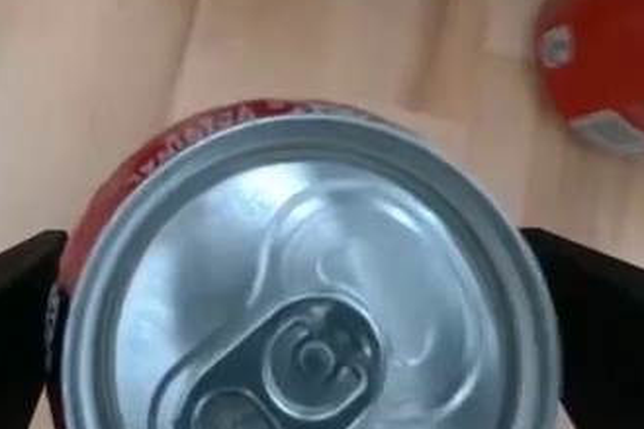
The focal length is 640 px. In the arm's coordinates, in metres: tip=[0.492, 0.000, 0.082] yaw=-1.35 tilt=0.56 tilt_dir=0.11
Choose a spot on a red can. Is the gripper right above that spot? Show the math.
Red can: pixel (300, 306)
Spot straight below the gripper: (299, 253)
Error right in the picture: about -0.004 m
Error up in the picture: about -0.007 m
Picture right, in the arm's axes = (cos(yaw), sin(yaw)) = (cos(-1.35), sin(-1.35)) = (0.219, -0.976)
Picture up, in the arm's axes = (-sin(yaw), cos(yaw)) = (0.976, 0.219)
Move = error right * picture right + error up * picture up = -0.004 * (0.219, -0.976) + (-0.007) * (0.976, 0.219) = (-0.008, 0.002) m
New position = tip + move = (0.492, 0.000) + (-0.008, 0.002) = (0.484, 0.002) m
Distance to move = sqrt((-0.008)^2 + 0.002^2) = 0.008 m
Lined up (within 0.02 m)? 0.008 < 0.02, so yes
